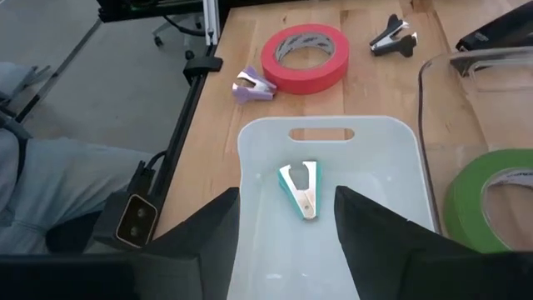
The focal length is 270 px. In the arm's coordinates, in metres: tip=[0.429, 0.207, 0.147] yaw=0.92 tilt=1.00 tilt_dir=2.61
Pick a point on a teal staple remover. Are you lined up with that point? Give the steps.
Teal staple remover: at (304, 198)
Going straight down, the gripper lands at: (310, 275)
Gap right in the image ~ 0.003 m
Gap up in the image ~ 0.064 m
Image right, in the arm's axes = (cos(yaw), sin(yaw)) = (cos(0.92), sin(0.92)) = (0.606, 0.796)
Image up, in the arm's axes = (-sin(yaw), cos(yaw)) = (-0.796, 0.606)
Move = gap right * image right + gap up * image up = 0.003 * (0.606, 0.796) + 0.064 * (-0.796, 0.606) = (-0.049, 0.041) m
Target = tip + move = (0.429, 0.207) + (-0.049, 0.041) = (0.380, 0.248) m
Length of the move = sqrt((-0.049)**2 + 0.041**2) = 0.064 m
Lined up (within 0.02 m)? 0.064 >= 0.02, so no
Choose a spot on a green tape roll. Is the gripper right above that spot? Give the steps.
Green tape roll: at (502, 167)
Going straight down, the gripper lands at: (310, 275)
Gap right in the image ~ 0.173 m
Gap up in the image ~ 0.074 m
Image right, in the arm's axes = (cos(yaw), sin(yaw)) = (cos(0.92), sin(0.92)) = (0.606, 0.796)
Image up, in the arm's axes = (-sin(yaw), cos(yaw)) = (-0.796, 0.606)
Move = gap right * image right + gap up * image up = 0.173 * (0.606, 0.796) + 0.074 * (-0.796, 0.606) = (0.046, 0.183) m
Target = tip + move = (0.429, 0.207) + (0.046, 0.183) = (0.475, 0.390) m
Length of the move = sqrt(0.046**2 + 0.183**2) = 0.189 m
Lined up (within 0.02 m)? 0.189 >= 0.02, so no
